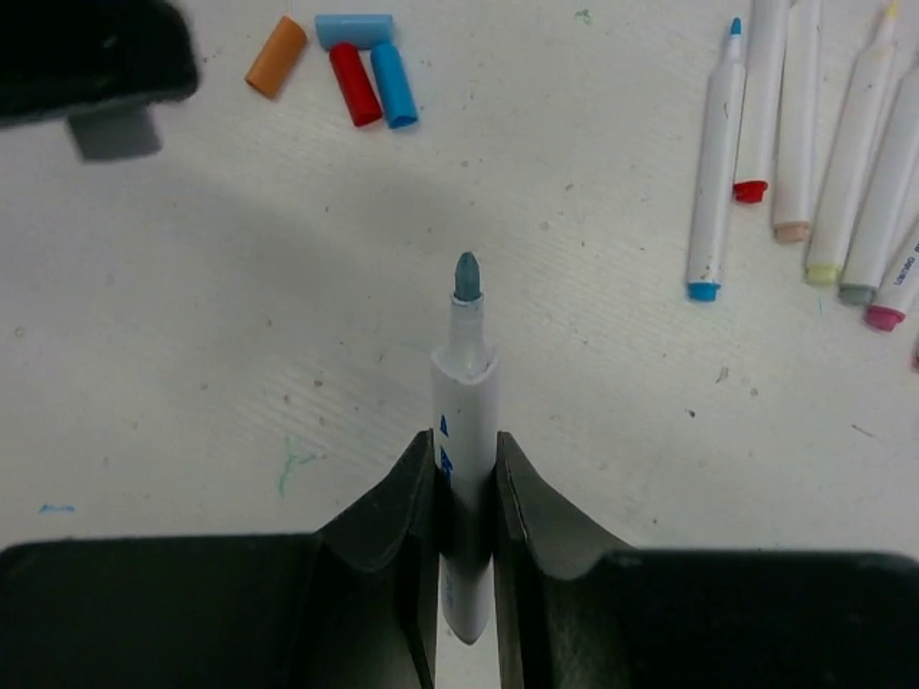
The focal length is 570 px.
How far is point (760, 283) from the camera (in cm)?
23.2
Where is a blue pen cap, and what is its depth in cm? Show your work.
Pixel: (394, 89)
Edges: (380, 43), (404, 125)
Size in pixels = √((404 − 380)² + (125 − 43)²) = 85 px
Physical size ≈ 3.3 cm
Depth = focal length × physical size / size in pixels = 570 × 3.3 / 85 = 22.1 cm
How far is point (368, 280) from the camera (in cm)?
23.9
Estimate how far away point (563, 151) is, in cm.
23.2
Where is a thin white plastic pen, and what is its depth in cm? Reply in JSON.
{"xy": [830, 233], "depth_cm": 22.2}
